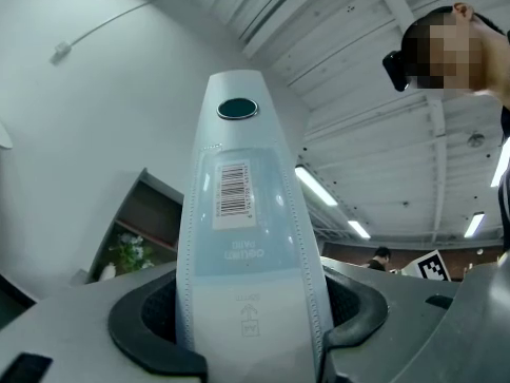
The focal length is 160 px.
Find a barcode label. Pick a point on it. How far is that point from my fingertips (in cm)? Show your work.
Where the fingertips would meet: at (258, 253), depth: about 11.0 cm
Barcode label: at (234, 198), depth: about 9.5 cm
Ahead = object depth - fingertip depth = 9.5 - 11.0 = -1.5 cm
Right of the fingertips: about -1.6 cm
Down from the fingertips: about -4.2 cm
Distance = sqrt(ahead^2 + right^2 + down^2) = sqrt((-1.5)^2 + (-1.6)^2 + (-4.2)^2) = 4.7 cm
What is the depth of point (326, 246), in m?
5.395
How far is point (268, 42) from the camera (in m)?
1.253
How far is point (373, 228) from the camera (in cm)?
362.5
